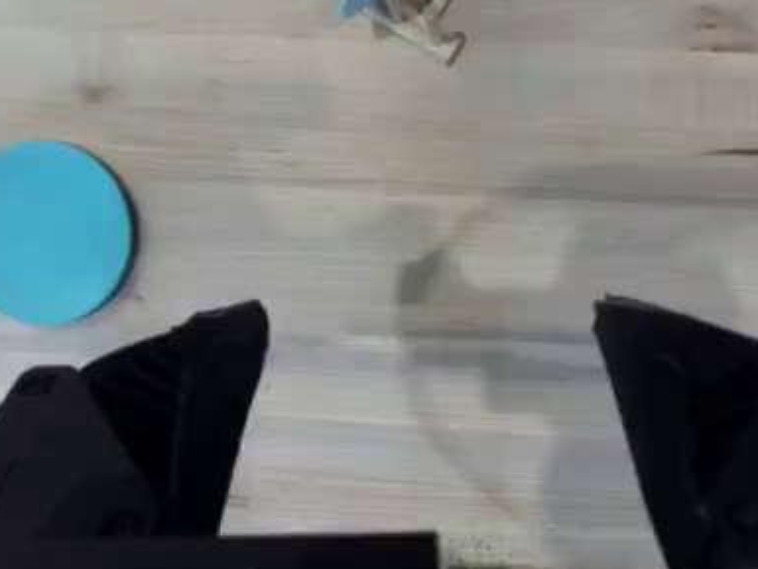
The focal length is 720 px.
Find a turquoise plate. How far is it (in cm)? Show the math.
Location: (46, 233)
Edge pixels: (46, 142), (46, 325)
Apparent size = 325 − 142 = 183 px
True size ≈ 11.5 cm
Depth = focal length × true size ÷ apparent size = 720 × 11.5 ÷ 183 = 45.2 cm
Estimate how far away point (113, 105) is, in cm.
45.0
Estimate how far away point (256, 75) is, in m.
0.443
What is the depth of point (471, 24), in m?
0.433
